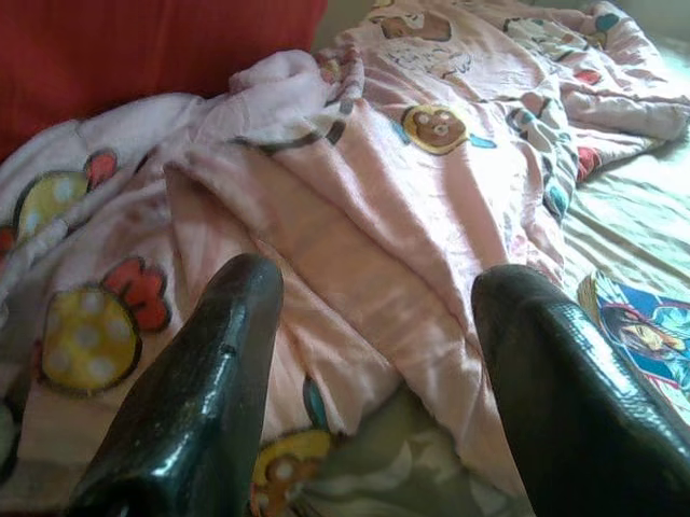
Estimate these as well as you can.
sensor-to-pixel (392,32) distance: 0.836 metres.
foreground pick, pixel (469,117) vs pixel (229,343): Pixel (229,343).
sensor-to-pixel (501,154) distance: 0.448 metres.
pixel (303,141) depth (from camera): 0.316 metres.
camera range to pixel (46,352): 0.265 metres.
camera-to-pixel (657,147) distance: 0.680 metres.
